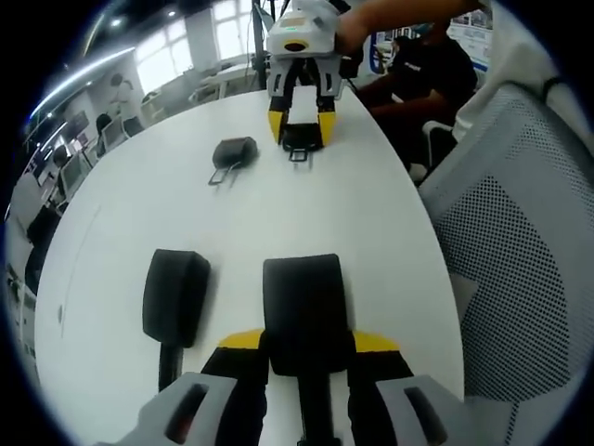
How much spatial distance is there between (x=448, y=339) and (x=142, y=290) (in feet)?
0.906

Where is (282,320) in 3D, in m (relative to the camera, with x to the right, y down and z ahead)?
(-0.012, 0.044, 0.096)

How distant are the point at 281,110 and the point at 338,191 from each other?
0.465 ft

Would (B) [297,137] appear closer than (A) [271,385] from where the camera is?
No

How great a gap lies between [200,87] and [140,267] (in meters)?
2.387

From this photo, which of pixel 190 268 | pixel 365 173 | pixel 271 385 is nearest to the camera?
pixel 271 385

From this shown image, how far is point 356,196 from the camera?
0.188 m

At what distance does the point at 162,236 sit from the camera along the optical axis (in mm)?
175

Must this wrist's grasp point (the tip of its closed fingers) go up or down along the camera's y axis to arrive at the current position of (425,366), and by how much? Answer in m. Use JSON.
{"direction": "down", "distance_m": 0.036}

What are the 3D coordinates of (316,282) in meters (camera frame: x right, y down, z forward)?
(0.006, 0.025, 0.104)

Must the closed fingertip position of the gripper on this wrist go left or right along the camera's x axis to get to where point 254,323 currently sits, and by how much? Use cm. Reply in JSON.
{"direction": "left", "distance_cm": 3.9}

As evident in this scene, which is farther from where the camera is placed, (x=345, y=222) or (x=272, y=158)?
(x=272, y=158)

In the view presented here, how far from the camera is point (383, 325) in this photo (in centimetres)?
12.1

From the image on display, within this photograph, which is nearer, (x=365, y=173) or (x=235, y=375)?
(x=235, y=375)

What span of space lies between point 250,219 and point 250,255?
3.8 centimetres

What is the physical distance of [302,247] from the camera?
0.160 metres

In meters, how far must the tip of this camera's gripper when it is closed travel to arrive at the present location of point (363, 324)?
0.038

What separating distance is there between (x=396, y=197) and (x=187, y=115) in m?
0.585

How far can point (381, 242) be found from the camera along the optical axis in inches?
6.24

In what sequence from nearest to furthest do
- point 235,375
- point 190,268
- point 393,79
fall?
point 235,375 < point 190,268 < point 393,79

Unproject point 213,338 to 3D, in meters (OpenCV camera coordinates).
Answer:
(-0.068, 0.076, 0.120)

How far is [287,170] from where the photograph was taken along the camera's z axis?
216 mm

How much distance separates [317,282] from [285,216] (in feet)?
0.296

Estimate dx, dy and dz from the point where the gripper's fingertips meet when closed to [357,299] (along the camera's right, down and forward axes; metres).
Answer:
(0.035, -0.012, 0.018)

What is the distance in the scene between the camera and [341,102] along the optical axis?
1.152ft

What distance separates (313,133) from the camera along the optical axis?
0.755ft

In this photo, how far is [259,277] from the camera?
147 millimetres
